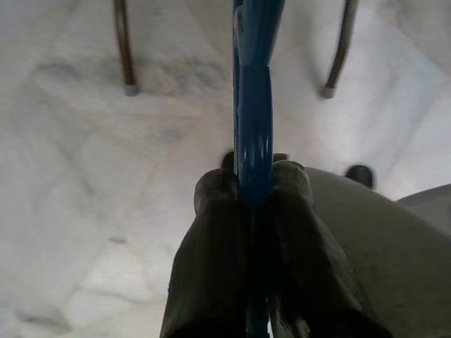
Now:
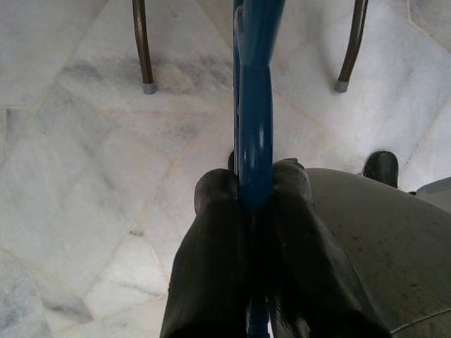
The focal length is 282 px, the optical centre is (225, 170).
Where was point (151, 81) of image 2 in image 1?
[134, 82]
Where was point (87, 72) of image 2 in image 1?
[64, 70]
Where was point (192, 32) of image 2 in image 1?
[176, 32]
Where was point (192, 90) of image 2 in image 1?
[177, 92]
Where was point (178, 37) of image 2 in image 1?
[162, 37]
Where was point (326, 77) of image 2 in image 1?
[313, 83]
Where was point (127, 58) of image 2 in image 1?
[107, 57]
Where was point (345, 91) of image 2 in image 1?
[332, 97]
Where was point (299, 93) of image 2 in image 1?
[286, 98]
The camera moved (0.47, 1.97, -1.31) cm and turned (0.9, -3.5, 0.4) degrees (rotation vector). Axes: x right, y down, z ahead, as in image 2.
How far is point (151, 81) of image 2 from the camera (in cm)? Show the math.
Match in image 1: (134, 82)
Lens distortion: small
Without the rotation = (134, 82) rotated by (-0.9, 3.5, -0.4) degrees = (152, 89)
Disparity in y = 89 - 81 = 8 px, too small to triangulate
Estimated depth ≈ 54.6 cm
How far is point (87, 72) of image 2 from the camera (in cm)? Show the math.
Match in image 1: (64, 70)
Lens distortion: small
Without the rotation = (64, 70) rotated by (-0.9, 3.5, -0.4) degrees = (86, 79)
Disparity in y = 79 - 72 = 7 px, too small to triangulate
Estimated depth ≈ 58.1 cm
